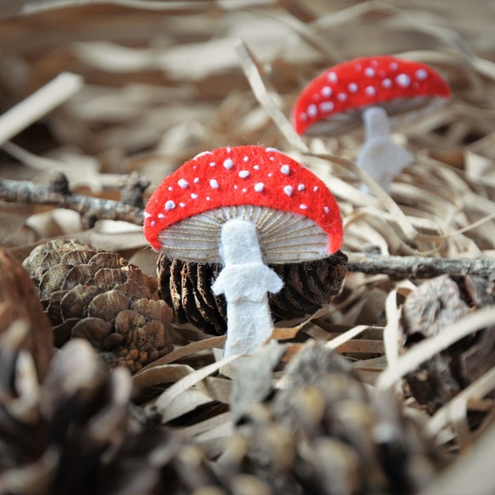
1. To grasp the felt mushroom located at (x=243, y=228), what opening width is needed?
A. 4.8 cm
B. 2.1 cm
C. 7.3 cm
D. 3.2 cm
A.
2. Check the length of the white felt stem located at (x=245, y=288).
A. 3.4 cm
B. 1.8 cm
A.
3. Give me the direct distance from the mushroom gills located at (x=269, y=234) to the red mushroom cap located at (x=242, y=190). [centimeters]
1.7 cm
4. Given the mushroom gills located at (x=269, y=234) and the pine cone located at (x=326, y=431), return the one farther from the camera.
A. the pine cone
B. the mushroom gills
B.
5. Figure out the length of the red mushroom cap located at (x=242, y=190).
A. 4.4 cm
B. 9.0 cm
A.
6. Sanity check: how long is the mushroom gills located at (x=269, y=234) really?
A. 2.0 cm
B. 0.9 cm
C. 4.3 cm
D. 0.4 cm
C.
